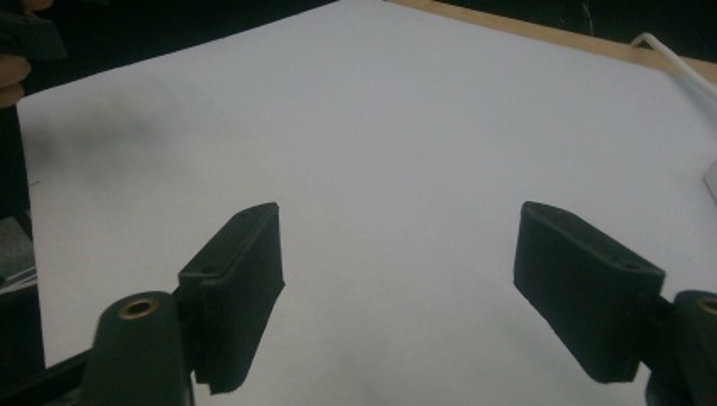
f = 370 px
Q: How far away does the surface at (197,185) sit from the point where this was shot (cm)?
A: Roughly 27.5 cm
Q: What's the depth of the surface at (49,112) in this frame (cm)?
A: Roughly 38.3 cm
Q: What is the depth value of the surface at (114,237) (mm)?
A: Roughly 240 mm
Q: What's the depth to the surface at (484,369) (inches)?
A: Roughly 6.4 in
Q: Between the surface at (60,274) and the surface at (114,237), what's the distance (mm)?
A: Roughly 35 mm
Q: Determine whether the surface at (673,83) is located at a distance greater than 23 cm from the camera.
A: Yes
